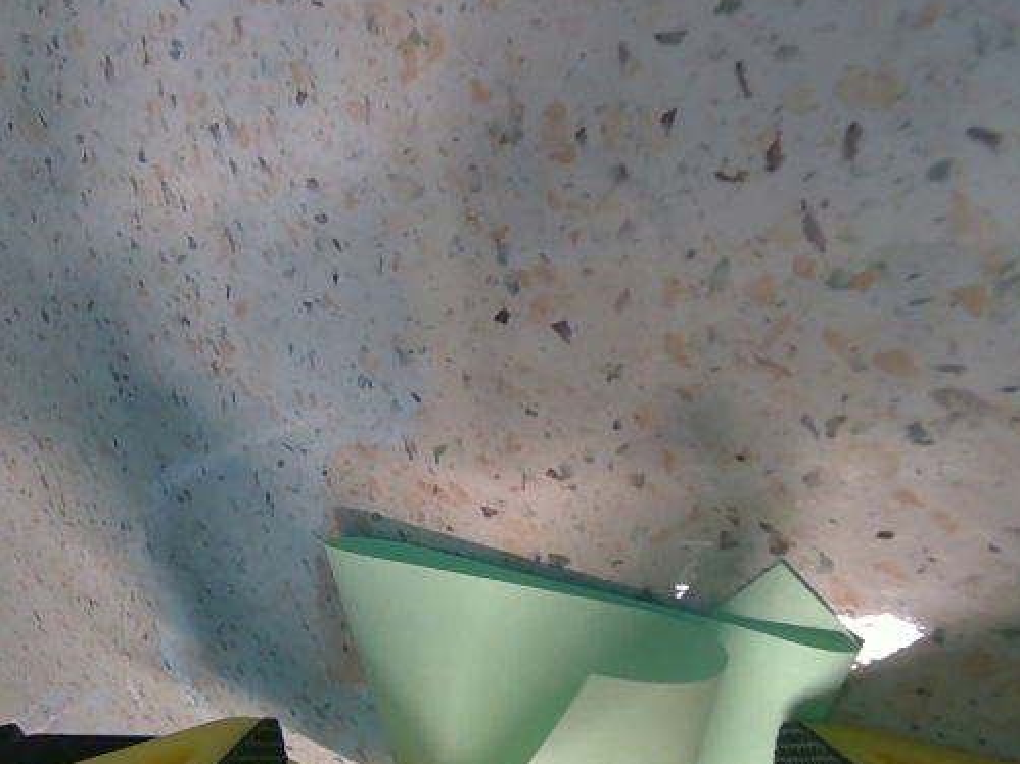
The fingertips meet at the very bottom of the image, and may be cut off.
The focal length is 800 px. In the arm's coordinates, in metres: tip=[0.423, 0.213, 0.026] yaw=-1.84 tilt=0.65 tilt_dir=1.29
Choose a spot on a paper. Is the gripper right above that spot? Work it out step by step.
Paper: at (583, 732)
Spot straight below the gripper: (603, 687)
Error right in the picture: about -0.002 m
Error up in the picture: about -0.009 m
Picture right, in the arm's axes = (cos(yaw), sin(yaw)) = (cos(-1.84), sin(-1.84)) = (-0.266, -0.964)
Picture up, in the arm's axes = (-sin(yaw), cos(yaw)) = (0.964, -0.266)
Move = error right * picture right + error up * picture up = -0.002 * (-0.266, -0.964) + (-0.009) * (0.964, -0.266) = (-0.008, 0.004) m
Target = tip + move = (0.423, 0.213) + (-0.008, 0.004) = (0.415, 0.217) m
Distance to move = sqrt((-0.008)^2 + 0.004^2) = 0.009 m
Lined up (within 0.02 m)? 0.009 < 0.02, so yes
